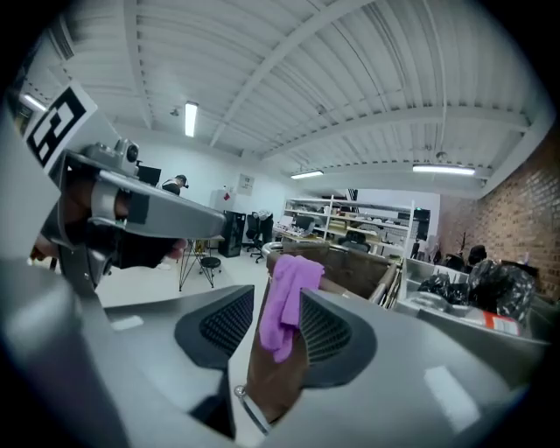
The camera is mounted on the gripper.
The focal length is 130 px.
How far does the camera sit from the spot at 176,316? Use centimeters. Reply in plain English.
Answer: The depth of the spot at 176,316 is 4.2 cm.
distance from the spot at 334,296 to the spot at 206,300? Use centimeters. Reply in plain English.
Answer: As the crow flies, the spot at 334,296 to the spot at 206,300 is 8.1 cm.
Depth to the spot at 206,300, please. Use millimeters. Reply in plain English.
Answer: Seen from the camera, the spot at 206,300 lies at a depth of 62 mm.
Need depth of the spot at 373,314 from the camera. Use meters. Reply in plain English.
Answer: The range from the camera to the spot at 373,314 is 0.053 m.
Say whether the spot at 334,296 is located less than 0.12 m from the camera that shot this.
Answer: Yes.
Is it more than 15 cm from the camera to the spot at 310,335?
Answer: No.
